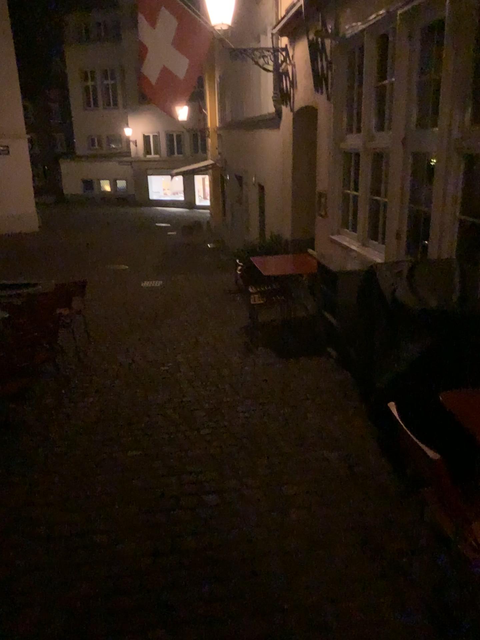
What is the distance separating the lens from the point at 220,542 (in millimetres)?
2410

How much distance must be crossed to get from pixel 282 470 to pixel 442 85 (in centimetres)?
270

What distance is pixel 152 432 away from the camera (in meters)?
3.64

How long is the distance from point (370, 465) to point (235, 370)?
199 centimetres

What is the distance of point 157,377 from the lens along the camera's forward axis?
15.4 feet

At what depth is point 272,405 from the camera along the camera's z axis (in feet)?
13.1

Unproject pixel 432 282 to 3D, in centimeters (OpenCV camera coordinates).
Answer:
(108, -17, 296)

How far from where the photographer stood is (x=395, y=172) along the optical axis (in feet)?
14.6

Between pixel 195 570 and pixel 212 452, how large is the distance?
110cm

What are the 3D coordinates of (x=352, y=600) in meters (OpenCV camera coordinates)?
(0.43, 1.09, 2.01)

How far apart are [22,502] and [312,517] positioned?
1.52m

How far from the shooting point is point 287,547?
7.68 ft

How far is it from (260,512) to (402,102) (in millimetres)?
3319

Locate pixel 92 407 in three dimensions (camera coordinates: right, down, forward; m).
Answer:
(-1.14, 0.73, 4.12)

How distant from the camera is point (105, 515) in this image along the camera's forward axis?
2.68m

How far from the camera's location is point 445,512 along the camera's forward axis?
1703 millimetres

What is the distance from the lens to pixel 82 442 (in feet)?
11.5
